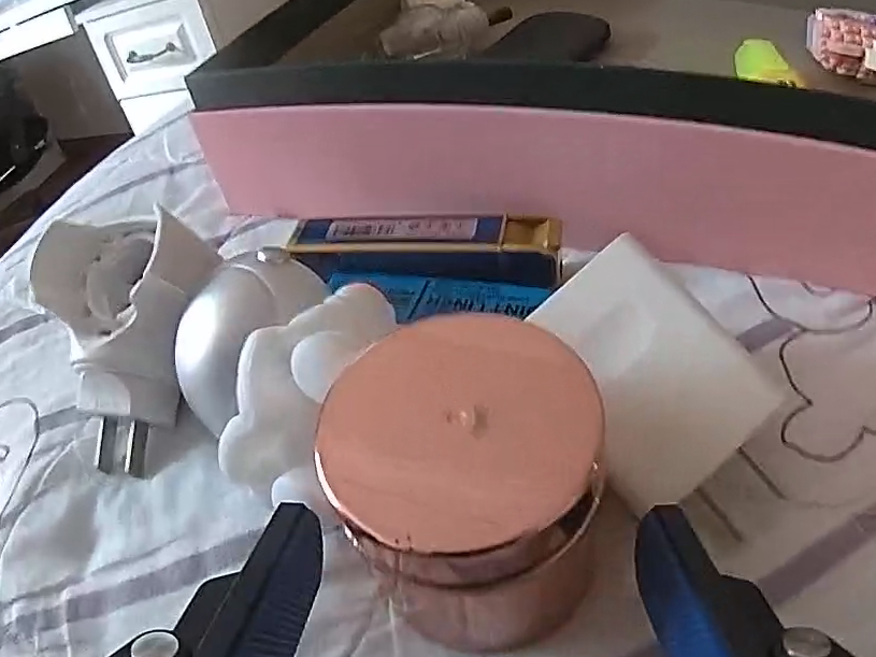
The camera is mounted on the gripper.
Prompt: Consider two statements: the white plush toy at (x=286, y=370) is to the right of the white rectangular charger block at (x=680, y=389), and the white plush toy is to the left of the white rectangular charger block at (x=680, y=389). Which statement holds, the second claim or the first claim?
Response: The second claim.

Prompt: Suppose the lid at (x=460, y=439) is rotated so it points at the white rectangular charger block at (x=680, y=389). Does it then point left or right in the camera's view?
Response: Right.

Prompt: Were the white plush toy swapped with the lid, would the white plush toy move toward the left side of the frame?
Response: No.

